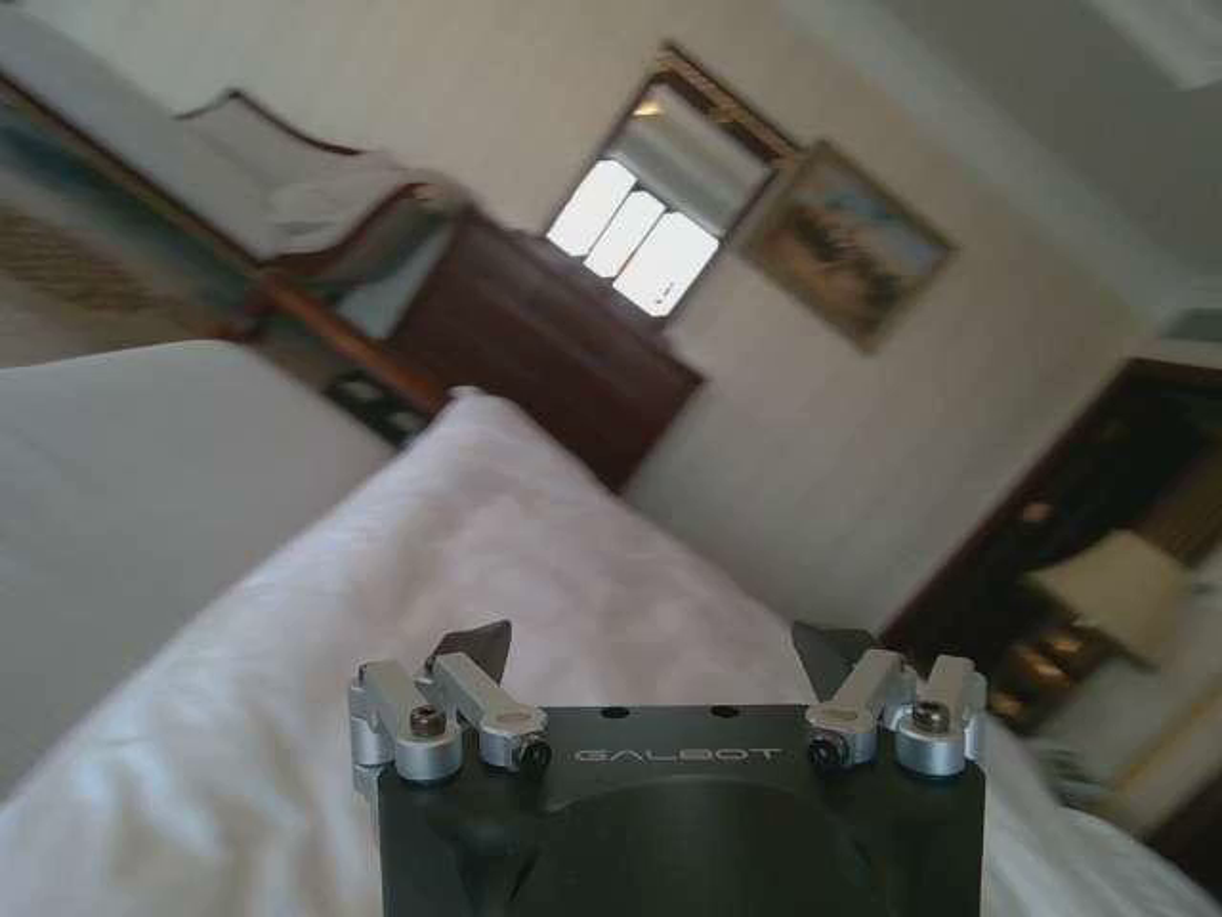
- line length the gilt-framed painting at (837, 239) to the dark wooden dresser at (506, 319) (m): 1.50
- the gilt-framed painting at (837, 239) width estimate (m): 0.75
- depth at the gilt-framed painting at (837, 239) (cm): 328
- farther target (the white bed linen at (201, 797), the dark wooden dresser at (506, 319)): dark wooden dresser
